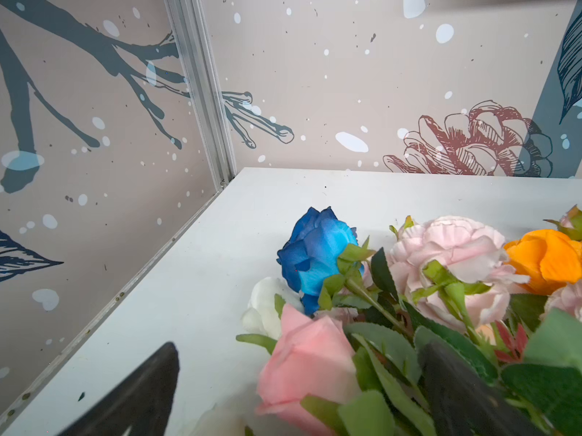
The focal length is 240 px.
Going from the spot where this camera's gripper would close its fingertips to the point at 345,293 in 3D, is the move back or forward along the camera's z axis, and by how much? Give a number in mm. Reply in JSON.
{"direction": "forward", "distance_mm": 74}

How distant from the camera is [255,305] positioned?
183 mm

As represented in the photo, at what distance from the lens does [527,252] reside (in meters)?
0.220

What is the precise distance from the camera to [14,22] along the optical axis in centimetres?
22.9

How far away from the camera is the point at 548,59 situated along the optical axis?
33.5 cm

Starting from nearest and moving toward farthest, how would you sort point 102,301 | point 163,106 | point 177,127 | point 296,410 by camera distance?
point 296,410
point 102,301
point 163,106
point 177,127

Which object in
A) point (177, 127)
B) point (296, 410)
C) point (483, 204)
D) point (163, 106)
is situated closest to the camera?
point (296, 410)

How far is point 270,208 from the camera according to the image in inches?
15.42

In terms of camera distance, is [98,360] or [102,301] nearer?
[98,360]

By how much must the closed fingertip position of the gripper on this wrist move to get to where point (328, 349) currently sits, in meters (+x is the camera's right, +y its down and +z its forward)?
(0.016, 0.010, 0.023)

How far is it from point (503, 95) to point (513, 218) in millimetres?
190

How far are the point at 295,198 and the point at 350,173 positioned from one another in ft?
0.429

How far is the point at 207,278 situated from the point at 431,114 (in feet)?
1.388

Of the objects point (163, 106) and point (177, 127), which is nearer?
point (163, 106)

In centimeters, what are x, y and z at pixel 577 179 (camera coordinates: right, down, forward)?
(46.4, -5.8, 37.9)

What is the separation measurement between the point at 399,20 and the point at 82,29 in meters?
0.413

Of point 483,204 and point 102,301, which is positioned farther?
point 483,204

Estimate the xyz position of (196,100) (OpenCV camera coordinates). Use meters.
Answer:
(-0.175, -0.204, 0.456)

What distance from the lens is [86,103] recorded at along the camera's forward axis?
29.1 centimetres

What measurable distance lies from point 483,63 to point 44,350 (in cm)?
65.8

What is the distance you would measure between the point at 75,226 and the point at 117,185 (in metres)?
0.068

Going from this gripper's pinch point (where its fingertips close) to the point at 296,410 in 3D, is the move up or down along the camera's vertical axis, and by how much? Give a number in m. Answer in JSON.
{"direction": "down", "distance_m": 0.033}

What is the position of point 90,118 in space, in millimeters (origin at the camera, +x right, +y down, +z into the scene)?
(-237, -111, 296)

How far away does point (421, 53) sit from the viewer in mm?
369

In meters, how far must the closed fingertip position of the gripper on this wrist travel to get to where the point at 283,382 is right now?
0.036

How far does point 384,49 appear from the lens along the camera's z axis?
0.378 meters

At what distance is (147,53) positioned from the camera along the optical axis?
36.0cm
